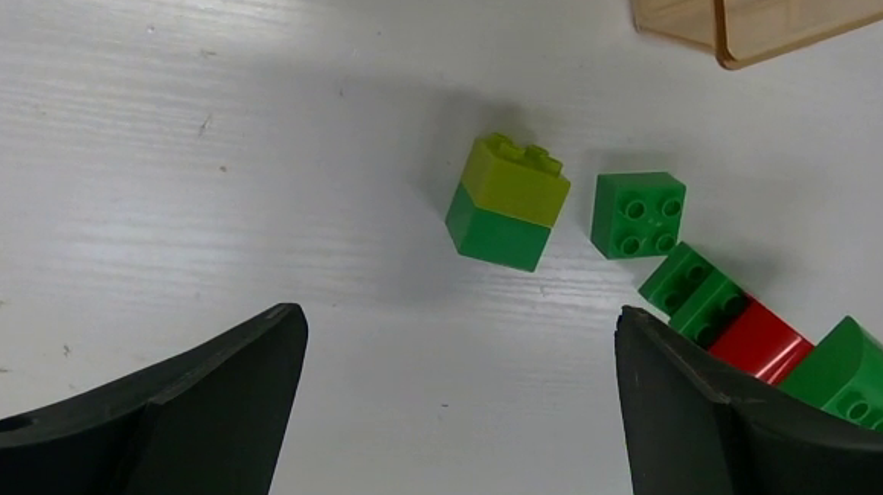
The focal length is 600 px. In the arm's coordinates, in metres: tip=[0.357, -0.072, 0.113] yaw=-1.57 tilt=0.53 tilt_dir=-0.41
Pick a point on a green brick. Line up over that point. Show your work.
Green brick: pixel (491, 236)
Where the gripper would land: (403, 197)
Error right in the image: about 0.029 m
Error up in the image: about -0.007 m
Image right, in the arm's axes = (cos(yaw), sin(yaw)) = (cos(-1.57), sin(-1.57)) = (0.001, -1.000)
Image up, in the arm's axes = (-sin(yaw), cos(yaw)) = (1.000, 0.001)
Move = error right * image right + error up * image up = 0.029 * (0.001, -1.000) + (-0.007) * (1.000, 0.001) = (-0.007, -0.029) m
Target = tip + move = (0.357, -0.072) + (-0.007, -0.029) = (0.350, -0.101) m
Length of the move = sqrt((-0.007)^2 + (-0.029)^2) = 0.030 m
Already lined up (within 0.02 m)? 0.030 >= 0.02, so no
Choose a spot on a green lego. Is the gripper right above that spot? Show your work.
Green lego: pixel (636, 217)
Where the gripper would land: (403, 197)
Error right in the image: about 0.091 m
Error up in the image: about -0.007 m
Image right, in the arm's axes = (cos(yaw), sin(yaw)) = (cos(-1.57), sin(-1.57)) = (0.001, -1.000)
Image up, in the arm's axes = (-sin(yaw), cos(yaw)) = (1.000, 0.001)
Move = error right * image right + error up * image up = 0.091 * (0.001, -1.000) + (-0.007) * (1.000, 0.001) = (-0.007, -0.091) m
Target = tip + move = (0.357, -0.072) + (-0.007, -0.091) = (0.350, -0.163) m
Length of the move = sqrt((-0.007)^2 + (-0.091)^2) = 0.091 m
Lined up (within 0.02 m)? 0.091 >= 0.02, so no
